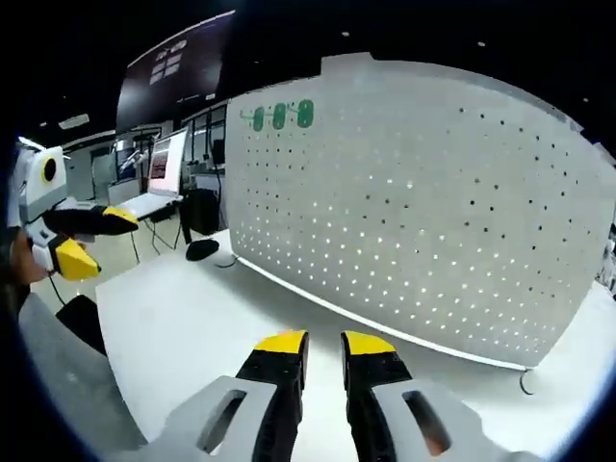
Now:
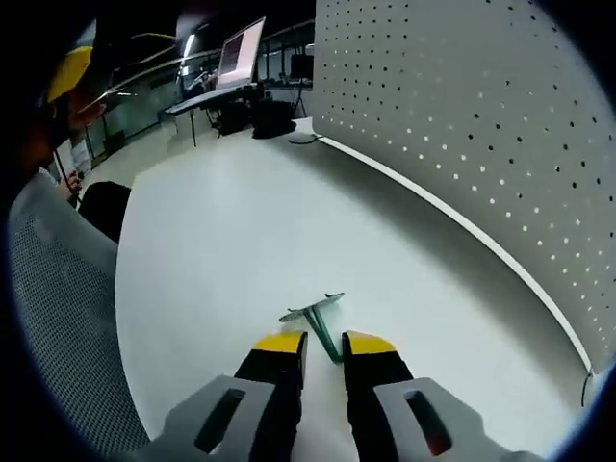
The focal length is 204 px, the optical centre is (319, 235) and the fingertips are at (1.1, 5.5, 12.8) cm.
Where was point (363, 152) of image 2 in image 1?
[273, 273]
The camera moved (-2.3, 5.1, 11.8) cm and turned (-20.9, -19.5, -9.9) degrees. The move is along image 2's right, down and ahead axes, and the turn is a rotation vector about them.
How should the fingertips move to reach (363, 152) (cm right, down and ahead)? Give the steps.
In image 1: (273, 273)
Lens distortion: too large to triangulate
Depth by eye ≈ 29.6 cm
Right of the camera ≈ 6.8 cm
Down from the camera ≈ -13.1 cm
Offset = (right, down, depth) − fingertips = (6.8, -13.1, 29.6) − (1.1, 5.5, 12.8) = (5.7, -18.6, 16.8) cm
Between the fingers? no
